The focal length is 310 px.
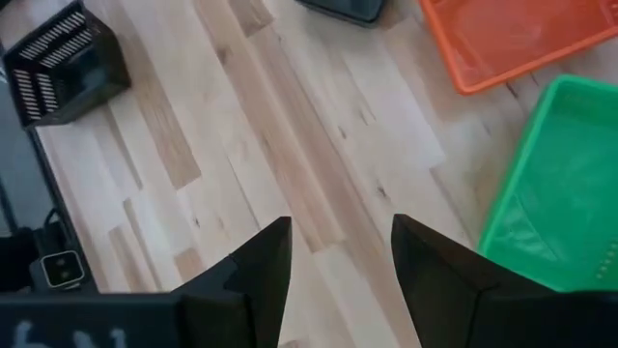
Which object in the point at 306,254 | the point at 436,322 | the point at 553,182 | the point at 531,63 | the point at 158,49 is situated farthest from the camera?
the point at 158,49

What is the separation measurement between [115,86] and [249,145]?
20.4 cm

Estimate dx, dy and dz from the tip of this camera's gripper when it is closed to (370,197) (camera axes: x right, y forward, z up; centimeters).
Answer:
(5.2, 22.5, -0.5)

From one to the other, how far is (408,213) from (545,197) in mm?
121

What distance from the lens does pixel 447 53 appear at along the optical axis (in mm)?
250

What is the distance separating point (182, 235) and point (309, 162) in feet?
0.64

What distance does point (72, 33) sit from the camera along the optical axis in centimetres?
41.4

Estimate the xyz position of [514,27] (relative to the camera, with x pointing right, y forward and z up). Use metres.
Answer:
(0.187, 0.286, 0.137)

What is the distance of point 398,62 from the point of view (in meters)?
0.32

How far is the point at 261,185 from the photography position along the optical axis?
37.2 centimetres

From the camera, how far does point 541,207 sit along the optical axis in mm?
285

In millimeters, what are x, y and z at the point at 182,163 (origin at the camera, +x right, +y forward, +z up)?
(-166, 404, 15)

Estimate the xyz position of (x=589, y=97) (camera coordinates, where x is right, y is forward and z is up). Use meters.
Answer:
(0.213, 0.238, 0.060)

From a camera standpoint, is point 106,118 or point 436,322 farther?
point 106,118

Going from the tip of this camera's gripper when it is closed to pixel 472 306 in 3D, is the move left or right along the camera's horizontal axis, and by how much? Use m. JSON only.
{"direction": "right", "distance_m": 0.021}

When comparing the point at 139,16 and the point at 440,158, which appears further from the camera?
the point at 139,16

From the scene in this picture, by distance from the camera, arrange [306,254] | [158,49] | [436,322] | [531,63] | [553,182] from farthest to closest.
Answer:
1. [158,49]
2. [306,254]
3. [553,182]
4. [531,63]
5. [436,322]

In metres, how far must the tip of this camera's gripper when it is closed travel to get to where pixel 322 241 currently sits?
0.25

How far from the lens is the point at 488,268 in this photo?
2.64 inches

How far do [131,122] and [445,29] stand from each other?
40.3 cm

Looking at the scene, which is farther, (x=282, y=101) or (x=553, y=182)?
(x=282, y=101)

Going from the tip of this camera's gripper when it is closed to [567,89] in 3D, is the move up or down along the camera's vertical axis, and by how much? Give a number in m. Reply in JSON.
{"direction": "up", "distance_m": 0.084}

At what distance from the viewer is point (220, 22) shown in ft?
1.26

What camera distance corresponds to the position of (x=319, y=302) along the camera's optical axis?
353mm

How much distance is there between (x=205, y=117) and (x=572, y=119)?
0.38 metres

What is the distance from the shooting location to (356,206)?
33.9cm

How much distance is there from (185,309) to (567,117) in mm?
350
